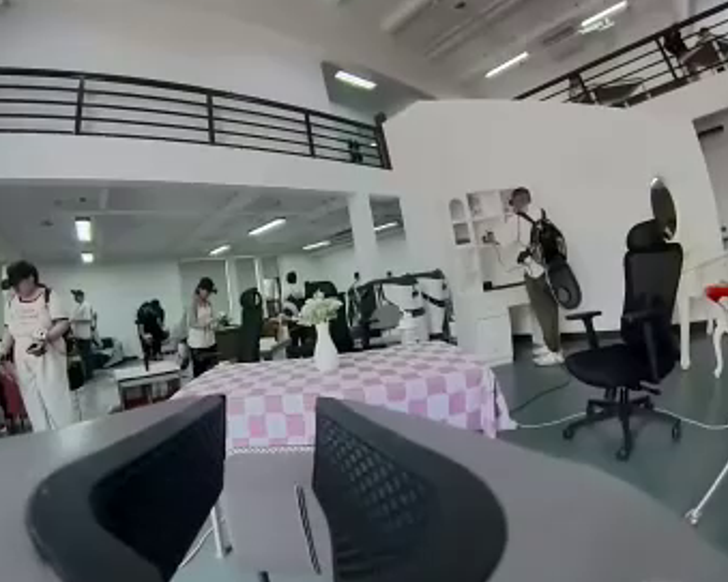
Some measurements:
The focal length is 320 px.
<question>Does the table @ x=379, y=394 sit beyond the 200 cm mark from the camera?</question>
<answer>Nope.</answer>
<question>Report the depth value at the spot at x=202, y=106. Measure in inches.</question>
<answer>The depth is 123.6 in.</answer>
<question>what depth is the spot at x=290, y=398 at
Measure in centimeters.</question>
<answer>Around 109.5 cm.</answer>
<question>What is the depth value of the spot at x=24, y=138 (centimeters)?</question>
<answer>Around 164.2 cm.</answer>
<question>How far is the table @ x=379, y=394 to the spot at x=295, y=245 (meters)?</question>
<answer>5.909 m</answer>
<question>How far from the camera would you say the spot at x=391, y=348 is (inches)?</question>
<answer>Maybe 66.4 in.</answer>
